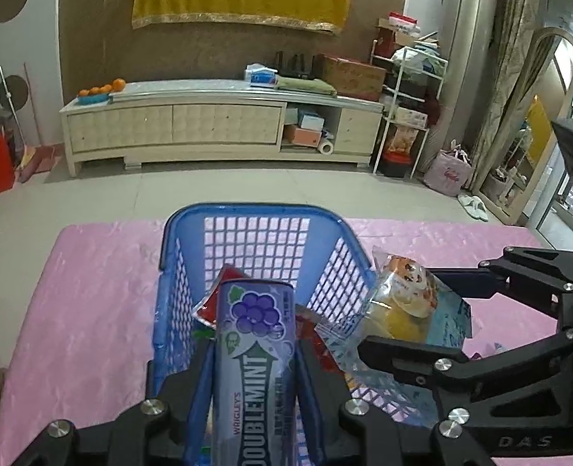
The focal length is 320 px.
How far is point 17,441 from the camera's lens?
0.563 feet

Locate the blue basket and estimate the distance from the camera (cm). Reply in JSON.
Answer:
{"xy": [247, 219], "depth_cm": 32.2}

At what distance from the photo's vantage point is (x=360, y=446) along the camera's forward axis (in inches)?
2.49

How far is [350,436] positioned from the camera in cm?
6.7

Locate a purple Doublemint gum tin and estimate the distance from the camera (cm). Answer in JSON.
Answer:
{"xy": [255, 387], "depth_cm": 9.5}

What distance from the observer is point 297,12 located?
57.20 inches

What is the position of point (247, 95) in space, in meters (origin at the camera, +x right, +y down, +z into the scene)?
(-0.171, -0.671, 1.423)

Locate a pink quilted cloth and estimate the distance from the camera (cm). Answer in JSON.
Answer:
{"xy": [83, 310], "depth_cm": 32.2}

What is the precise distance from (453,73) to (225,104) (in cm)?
137.6

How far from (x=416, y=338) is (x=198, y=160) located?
1.643 metres

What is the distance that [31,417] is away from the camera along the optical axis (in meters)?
0.198

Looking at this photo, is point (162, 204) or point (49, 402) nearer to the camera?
point (49, 402)

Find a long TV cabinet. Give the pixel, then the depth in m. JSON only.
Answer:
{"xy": [216, 125], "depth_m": 1.486}

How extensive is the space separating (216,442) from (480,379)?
99mm

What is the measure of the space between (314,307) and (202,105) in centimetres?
132.4

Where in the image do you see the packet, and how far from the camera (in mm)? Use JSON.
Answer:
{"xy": [407, 305], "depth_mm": 156}

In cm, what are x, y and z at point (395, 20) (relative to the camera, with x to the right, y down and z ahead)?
(69.9, -130.9, 154.2)

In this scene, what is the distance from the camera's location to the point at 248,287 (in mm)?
115

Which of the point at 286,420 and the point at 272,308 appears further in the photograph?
the point at 272,308

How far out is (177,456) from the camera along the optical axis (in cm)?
5.6

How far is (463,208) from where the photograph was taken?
1.797 meters

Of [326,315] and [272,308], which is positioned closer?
[272,308]
